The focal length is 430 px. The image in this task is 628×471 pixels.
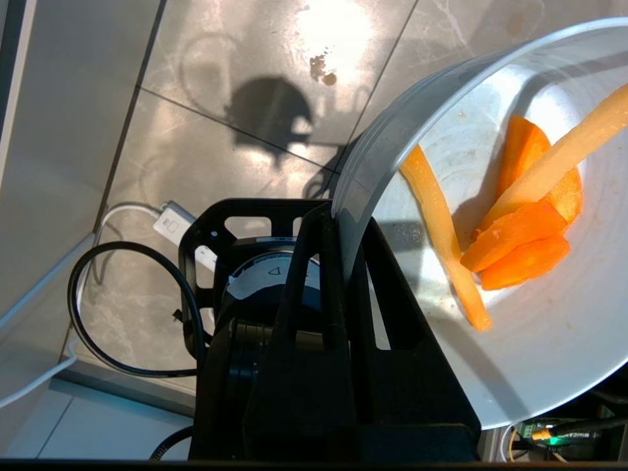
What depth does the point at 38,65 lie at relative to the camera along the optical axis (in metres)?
0.339

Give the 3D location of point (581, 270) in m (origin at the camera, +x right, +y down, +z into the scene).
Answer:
(0.131, 0.017, 0.213)

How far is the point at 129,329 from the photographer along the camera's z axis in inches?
33.75

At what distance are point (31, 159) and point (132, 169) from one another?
357mm

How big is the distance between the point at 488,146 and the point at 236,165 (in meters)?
0.608

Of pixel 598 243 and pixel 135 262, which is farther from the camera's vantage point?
pixel 135 262

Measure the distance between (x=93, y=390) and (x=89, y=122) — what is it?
26.44 inches

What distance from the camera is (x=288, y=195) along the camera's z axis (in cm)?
78.7

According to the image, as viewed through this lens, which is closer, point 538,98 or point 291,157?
point 538,98

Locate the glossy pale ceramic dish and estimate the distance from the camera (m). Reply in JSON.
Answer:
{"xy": [602, 314], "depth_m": 0.202}

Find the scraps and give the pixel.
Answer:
(521, 242)

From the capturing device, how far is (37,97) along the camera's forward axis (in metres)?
0.357

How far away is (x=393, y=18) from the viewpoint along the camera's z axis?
669mm

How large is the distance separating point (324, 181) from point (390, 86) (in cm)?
19.6

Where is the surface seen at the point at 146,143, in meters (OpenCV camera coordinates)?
(-0.289, -0.158, 0.723)

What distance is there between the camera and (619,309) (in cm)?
19.9

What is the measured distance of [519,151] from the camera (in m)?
0.187

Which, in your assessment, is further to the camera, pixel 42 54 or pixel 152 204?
pixel 152 204

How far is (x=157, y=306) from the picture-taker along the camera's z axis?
0.838 meters
